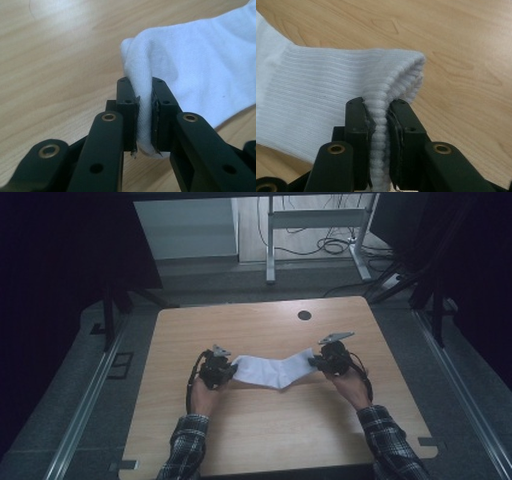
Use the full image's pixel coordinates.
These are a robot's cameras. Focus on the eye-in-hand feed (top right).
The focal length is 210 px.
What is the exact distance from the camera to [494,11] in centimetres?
23.1

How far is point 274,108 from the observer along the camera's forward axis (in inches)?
5.12

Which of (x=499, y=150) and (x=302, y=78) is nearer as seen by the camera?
(x=302, y=78)

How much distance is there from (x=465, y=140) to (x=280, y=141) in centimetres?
12.8

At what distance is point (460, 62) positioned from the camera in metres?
0.198

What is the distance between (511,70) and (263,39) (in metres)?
0.209

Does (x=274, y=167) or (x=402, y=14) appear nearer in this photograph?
(x=274, y=167)

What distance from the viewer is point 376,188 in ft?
0.285

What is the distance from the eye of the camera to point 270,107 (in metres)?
0.132

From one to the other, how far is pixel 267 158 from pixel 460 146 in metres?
0.141

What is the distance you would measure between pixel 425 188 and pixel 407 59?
0.197 ft

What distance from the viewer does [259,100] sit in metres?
0.137

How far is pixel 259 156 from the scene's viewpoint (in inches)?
5.72

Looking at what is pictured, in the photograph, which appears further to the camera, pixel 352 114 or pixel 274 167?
pixel 274 167

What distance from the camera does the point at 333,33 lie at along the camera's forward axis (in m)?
0.206

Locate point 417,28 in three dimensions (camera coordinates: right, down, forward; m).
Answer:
(0.031, -0.066, 0.215)

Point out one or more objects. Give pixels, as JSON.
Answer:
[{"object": "ribbed cuff", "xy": [325, 92]}]

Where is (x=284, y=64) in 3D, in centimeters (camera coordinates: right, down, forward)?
(-7.4, -2.4, 15.1)
